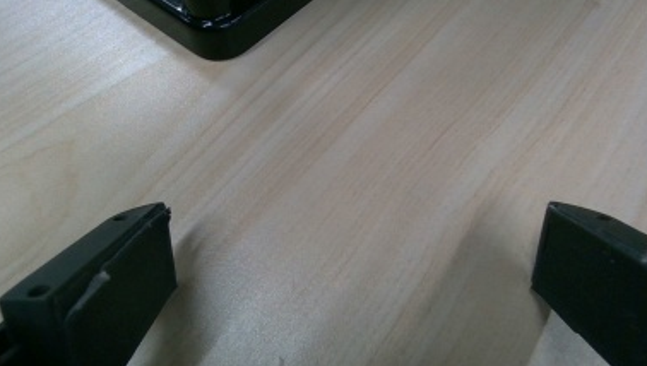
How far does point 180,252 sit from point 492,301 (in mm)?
83

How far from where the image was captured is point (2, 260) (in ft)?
0.318

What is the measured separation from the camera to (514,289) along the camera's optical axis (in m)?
0.096

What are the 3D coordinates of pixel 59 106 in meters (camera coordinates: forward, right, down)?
(0.121, -0.088, -0.025)

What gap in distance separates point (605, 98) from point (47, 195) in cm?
18.1

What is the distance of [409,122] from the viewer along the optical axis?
121 millimetres

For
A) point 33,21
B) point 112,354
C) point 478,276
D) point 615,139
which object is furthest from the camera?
point 33,21

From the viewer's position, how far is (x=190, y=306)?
0.304 feet

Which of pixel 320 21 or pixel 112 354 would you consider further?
pixel 320 21

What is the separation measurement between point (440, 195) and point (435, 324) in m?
0.036

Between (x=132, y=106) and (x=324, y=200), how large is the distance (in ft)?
0.237

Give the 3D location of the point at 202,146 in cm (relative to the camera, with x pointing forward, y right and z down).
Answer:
(11.5, -3.8, -1.1)

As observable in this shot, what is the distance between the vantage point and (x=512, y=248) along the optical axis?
0.102 metres

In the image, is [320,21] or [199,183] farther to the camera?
[320,21]

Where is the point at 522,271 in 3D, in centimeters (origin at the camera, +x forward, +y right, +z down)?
(9.9, 5.3, 2.4)

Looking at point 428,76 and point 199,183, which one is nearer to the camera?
point 199,183

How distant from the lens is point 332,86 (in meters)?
0.127

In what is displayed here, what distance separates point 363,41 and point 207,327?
109mm

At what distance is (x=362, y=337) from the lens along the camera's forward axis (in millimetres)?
90

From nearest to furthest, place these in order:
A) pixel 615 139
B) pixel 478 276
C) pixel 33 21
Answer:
pixel 478 276 < pixel 615 139 < pixel 33 21

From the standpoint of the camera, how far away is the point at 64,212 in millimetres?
104

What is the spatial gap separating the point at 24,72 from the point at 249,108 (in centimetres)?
8.2

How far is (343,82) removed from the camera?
128mm
